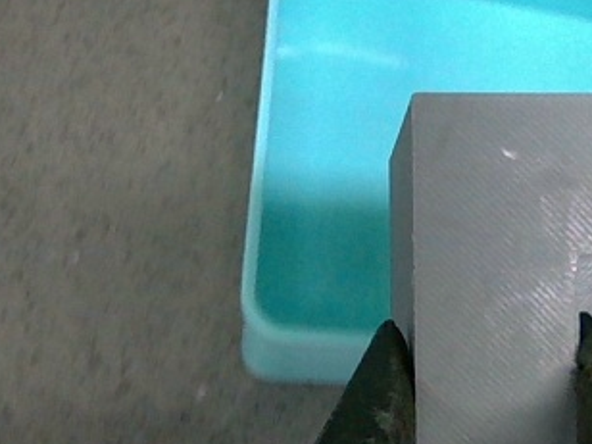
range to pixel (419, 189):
90 mm.
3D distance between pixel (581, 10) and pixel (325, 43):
157 mm.
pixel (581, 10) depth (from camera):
428 mm.
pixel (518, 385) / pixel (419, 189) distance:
26 mm.
